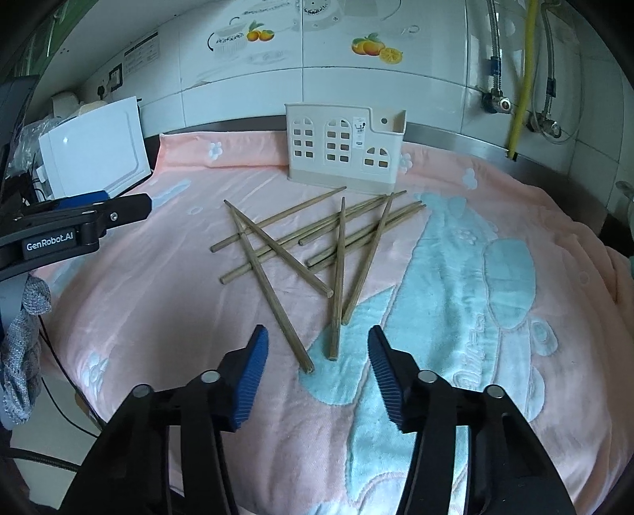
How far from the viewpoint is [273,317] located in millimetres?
192

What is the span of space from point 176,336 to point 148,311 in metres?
0.050

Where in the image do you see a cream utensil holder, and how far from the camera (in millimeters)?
(341, 147), 344 millimeters

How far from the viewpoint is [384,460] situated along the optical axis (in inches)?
4.12

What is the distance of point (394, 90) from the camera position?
36.3 cm

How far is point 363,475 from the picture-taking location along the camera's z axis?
100 millimetres

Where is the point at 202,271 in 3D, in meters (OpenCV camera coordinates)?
(-0.118, 0.002, 0.234)

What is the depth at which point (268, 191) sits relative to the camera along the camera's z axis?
38.4 centimetres

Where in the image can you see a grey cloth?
(24,357)

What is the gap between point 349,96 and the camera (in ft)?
1.295

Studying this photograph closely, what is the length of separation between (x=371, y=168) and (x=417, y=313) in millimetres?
251

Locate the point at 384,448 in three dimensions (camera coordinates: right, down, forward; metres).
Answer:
(0.040, 0.105, 0.111)

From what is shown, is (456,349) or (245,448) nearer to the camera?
(245,448)

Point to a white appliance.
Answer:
(95, 147)

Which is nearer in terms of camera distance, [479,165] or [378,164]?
[378,164]

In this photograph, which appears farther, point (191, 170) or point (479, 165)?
point (191, 170)

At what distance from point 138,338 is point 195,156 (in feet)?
1.632

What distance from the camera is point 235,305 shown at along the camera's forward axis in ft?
0.658

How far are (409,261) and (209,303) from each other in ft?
0.662

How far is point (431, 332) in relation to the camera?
0.178m
